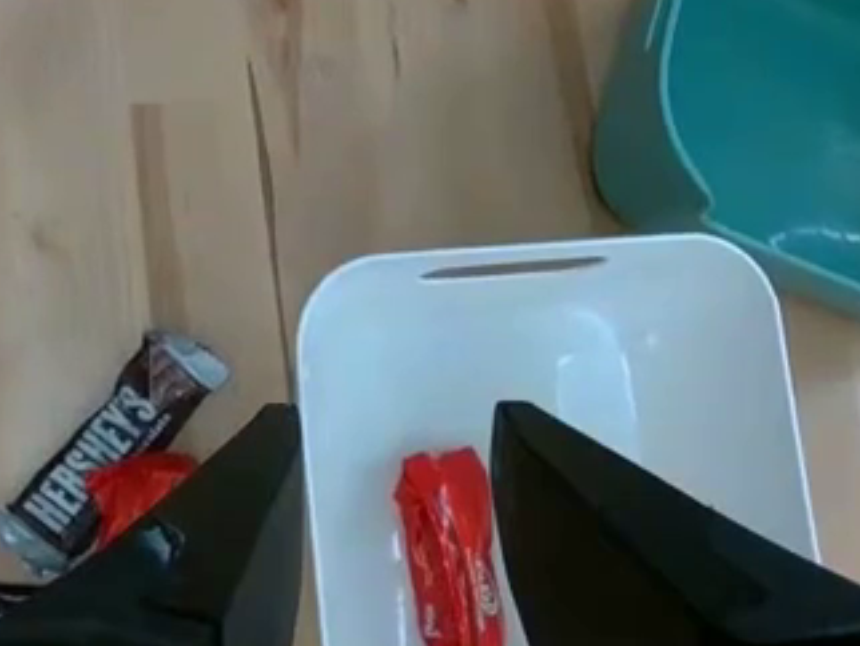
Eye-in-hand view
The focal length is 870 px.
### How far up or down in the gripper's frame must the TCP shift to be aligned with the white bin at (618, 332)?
Down 6.5 centimeters

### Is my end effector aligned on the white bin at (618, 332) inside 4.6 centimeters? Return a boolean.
False

